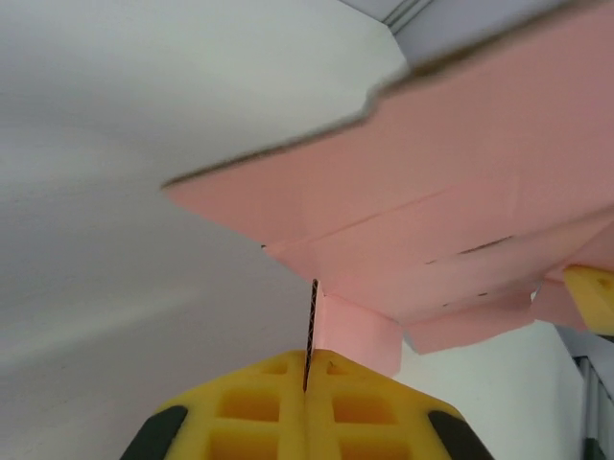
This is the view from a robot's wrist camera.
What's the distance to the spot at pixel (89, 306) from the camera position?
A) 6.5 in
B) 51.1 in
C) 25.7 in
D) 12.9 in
A
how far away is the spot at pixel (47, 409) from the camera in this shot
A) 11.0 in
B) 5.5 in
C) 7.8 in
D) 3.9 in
B
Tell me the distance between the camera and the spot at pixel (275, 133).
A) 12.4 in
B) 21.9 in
A
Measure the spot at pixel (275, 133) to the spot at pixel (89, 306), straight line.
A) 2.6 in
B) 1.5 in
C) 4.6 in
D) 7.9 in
D
